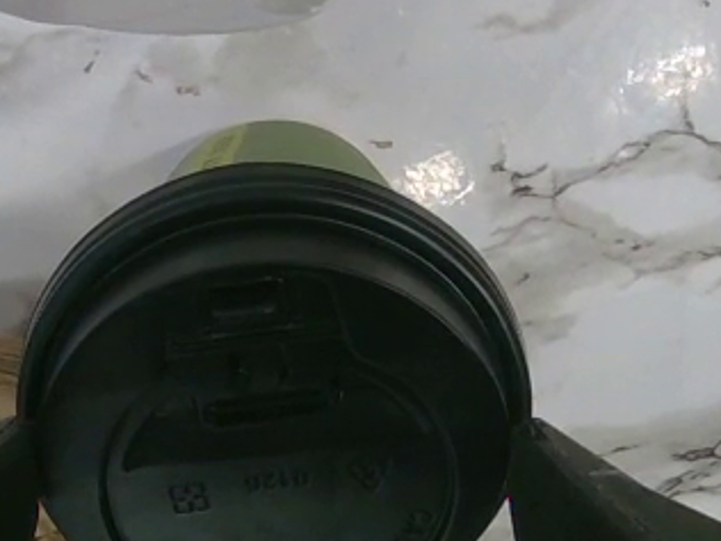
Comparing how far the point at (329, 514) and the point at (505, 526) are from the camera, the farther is the point at (505, 526).
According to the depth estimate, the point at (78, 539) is 14.9 centimetres from the camera.
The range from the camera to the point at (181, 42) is 23.4 centimetres.
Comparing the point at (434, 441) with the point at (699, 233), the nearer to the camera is the point at (434, 441).
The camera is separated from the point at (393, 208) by 14.2 centimetres.
